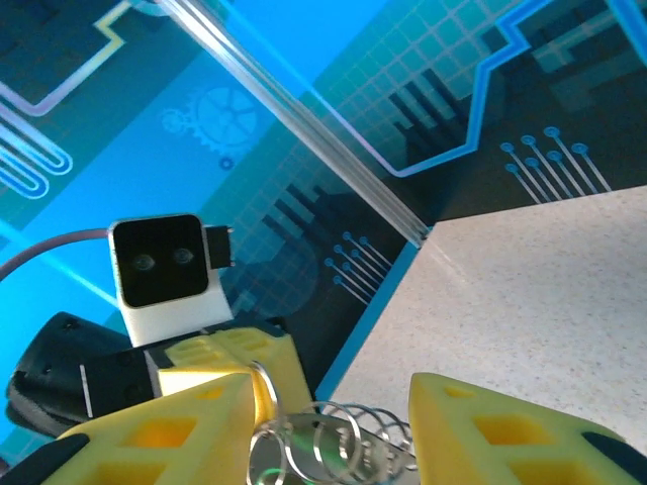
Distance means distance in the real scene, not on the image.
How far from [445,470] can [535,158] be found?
627 millimetres

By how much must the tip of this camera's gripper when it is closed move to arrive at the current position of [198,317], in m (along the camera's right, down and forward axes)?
(-0.066, 0.002, 0.109)

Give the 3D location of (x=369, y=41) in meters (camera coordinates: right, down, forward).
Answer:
(0.069, -0.316, 0.606)

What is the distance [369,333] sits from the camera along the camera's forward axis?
31.41 inches

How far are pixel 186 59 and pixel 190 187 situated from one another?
0.25 m

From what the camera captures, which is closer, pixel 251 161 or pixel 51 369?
pixel 51 369

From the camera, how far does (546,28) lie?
44.5cm

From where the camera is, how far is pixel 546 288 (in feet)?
1.75

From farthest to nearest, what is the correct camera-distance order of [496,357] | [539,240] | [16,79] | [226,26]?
1. [226,26]
2. [16,79]
3. [539,240]
4. [496,357]

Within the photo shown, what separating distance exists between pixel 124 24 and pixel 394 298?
0.73 m

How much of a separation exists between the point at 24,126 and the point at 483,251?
31.55 inches

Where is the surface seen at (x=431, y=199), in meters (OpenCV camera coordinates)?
(0.224, -0.099, 0.835)

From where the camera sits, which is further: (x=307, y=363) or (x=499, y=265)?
(x=307, y=363)

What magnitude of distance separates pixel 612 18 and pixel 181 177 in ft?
2.21

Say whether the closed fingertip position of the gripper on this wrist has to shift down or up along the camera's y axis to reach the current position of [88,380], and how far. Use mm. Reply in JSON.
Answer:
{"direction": "down", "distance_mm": 23}

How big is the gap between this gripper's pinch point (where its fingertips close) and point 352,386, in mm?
671

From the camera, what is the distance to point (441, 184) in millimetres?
774

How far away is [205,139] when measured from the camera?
30.43 inches

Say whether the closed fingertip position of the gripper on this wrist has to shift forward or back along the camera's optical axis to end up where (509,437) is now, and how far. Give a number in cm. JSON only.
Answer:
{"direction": "back", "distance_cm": 2.2}

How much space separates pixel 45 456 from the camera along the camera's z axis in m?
0.06

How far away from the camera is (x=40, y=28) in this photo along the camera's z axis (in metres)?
0.66

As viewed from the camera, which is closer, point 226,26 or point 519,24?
point 519,24

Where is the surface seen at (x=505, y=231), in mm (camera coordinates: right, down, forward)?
(312, -25, 679)

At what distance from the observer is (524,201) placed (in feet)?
2.22

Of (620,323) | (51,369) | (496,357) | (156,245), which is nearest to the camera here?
(156,245)

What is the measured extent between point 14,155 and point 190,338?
0.67 meters

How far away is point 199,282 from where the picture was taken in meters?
0.20
